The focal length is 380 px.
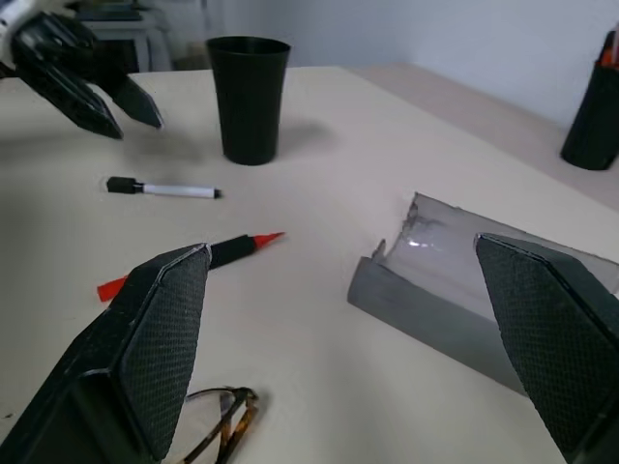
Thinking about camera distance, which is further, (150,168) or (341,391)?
(150,168)

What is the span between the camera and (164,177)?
0.374 meters

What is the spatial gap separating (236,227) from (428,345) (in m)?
0.174

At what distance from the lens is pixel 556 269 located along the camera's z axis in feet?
0.235

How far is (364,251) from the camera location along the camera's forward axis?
306 millimetres

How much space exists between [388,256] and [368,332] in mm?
75

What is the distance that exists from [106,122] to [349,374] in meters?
0.246

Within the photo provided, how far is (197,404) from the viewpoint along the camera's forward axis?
0.197 metres

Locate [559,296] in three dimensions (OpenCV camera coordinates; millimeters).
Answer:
(45, 12, 68)

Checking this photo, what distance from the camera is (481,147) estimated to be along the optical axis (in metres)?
0.497

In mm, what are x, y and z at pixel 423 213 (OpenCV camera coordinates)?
(93, -15, 308)

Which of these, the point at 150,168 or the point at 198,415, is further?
the point at 150,168

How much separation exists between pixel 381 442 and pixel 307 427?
0.123 ft

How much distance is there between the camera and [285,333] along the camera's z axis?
9.33 inches

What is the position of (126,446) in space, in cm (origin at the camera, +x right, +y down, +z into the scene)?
(-2.9, 3.5, 6.1)

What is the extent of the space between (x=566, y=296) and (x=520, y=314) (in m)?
0.015

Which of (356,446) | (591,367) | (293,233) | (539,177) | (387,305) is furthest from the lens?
(539,177)

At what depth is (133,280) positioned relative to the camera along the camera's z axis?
71 millimetres

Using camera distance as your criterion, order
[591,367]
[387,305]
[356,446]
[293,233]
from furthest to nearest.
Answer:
[293,233] → [387,305] → [356,446] → [591,367]

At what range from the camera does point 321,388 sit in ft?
0.687

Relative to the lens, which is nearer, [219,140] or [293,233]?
[293,233]

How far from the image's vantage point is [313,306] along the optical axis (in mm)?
256
